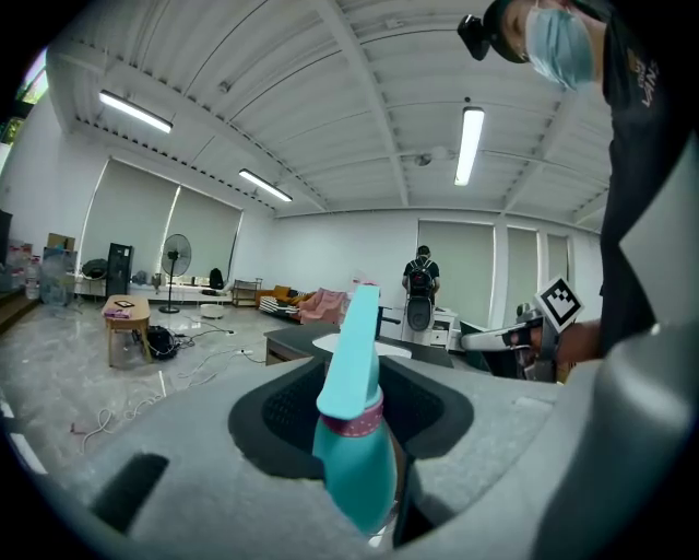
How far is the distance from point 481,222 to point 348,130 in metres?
2.924

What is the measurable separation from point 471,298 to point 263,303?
4462 millimetres

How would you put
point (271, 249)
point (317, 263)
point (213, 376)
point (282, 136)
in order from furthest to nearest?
point (271, 249) → point (317, 263) → point (282, 136) → point (213, 376)

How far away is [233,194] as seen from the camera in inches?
137.02

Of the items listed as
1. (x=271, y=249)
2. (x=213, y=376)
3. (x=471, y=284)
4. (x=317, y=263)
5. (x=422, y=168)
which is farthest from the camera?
(x=271, y=249)

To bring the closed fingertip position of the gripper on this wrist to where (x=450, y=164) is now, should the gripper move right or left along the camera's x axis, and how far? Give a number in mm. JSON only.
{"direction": "right", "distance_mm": 1479}

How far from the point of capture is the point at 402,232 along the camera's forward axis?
330.0 centimetres

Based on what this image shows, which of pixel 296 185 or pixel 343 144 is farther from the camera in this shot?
pixel 296 185

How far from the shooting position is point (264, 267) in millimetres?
4719

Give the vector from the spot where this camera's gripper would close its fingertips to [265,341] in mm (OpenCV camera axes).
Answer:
(-1263, 928, 2123)

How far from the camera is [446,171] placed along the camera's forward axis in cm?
209.4

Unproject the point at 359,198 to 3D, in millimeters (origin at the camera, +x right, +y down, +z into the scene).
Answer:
(235, -1764, 3514)

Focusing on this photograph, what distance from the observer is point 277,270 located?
4485mm

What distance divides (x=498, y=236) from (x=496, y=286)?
0.978 m

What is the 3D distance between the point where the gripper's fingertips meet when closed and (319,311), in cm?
302.5

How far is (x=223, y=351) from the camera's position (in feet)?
5.353

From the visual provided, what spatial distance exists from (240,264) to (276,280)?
1.118 meters

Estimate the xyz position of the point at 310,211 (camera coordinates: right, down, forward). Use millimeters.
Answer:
(-1028, -1727, 4153)

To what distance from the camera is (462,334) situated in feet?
7.772

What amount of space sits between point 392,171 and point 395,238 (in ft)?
4.436

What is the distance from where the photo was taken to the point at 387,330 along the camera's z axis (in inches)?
121.18

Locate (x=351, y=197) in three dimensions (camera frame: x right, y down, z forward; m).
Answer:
(0.037, -1.788, 3.511)

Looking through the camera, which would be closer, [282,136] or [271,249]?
[282,136]

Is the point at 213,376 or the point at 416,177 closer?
the point at 213,376

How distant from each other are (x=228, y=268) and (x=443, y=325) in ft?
16.909

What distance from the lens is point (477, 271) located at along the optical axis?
2.692m

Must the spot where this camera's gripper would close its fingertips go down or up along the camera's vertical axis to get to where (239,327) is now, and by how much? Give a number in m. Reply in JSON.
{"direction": "down", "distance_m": 0.845}
